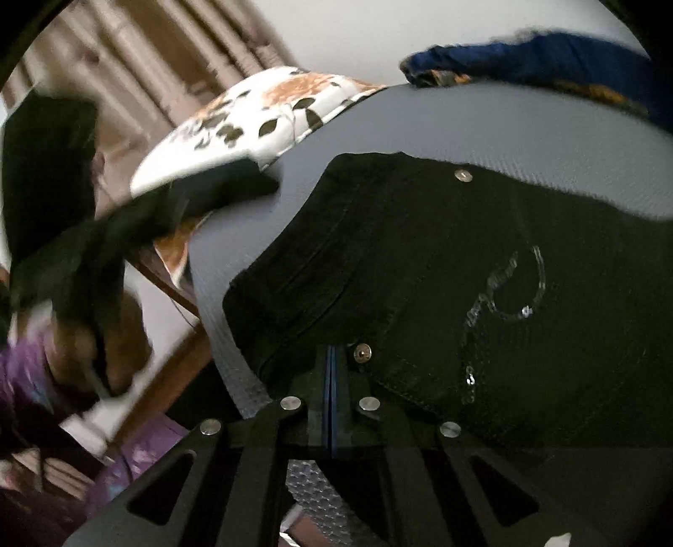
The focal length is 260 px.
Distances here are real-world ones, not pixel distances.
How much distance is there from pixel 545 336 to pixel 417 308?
66 millimetres

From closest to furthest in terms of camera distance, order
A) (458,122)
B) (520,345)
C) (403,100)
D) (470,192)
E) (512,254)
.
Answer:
1. (520,345)
2. (512,254)
3. (470,192)
4. (458,122)
5. (403,100)

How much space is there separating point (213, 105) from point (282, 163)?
41.4cm

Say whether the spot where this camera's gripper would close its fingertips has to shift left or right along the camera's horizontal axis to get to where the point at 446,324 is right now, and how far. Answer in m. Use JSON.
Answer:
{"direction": "right", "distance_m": 0.049}

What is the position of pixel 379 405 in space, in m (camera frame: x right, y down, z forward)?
(0.013, 0.038, 0.075)

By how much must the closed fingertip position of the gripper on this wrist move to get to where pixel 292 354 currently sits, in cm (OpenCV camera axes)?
(-2.6, 0.1, 0.5)

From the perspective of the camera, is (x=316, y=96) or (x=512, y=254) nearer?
(x=512, y=254)

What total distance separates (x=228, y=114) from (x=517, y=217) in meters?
0.61

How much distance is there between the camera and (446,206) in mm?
153

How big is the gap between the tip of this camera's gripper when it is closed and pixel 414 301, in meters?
0.05

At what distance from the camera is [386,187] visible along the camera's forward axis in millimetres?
184

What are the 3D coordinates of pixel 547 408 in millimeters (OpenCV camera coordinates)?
(83, 49, 70)

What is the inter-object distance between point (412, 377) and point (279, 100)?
583mm

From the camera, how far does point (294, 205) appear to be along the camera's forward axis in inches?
9.54

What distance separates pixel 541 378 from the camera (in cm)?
7.8

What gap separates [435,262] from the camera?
135mm

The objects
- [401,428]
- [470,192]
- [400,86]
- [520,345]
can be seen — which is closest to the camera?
[401,428]

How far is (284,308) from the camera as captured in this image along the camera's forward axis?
15.2cm

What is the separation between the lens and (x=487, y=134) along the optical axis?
0.588 feet

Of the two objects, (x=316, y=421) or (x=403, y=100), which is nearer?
(x=316, y=421)

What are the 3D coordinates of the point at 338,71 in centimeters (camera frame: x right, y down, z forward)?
(-0.2, -63.7, 58.2)

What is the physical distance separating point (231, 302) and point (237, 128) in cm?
46.6

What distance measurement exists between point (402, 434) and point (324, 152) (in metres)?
0.32

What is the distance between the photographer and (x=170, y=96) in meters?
0.55

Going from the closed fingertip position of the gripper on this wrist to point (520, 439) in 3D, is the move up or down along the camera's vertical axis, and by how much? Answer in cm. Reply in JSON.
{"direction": "down", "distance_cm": 2.3}

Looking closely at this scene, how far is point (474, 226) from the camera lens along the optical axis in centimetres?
13.8

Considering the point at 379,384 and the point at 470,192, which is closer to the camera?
the point at 379,384
